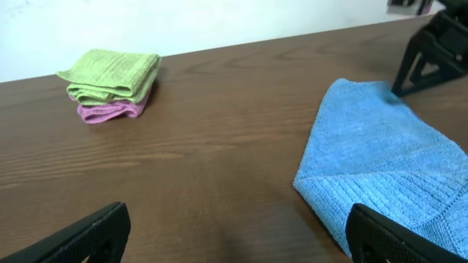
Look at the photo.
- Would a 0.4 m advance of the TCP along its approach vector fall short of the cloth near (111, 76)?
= nope
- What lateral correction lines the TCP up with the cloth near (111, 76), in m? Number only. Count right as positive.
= -0.207
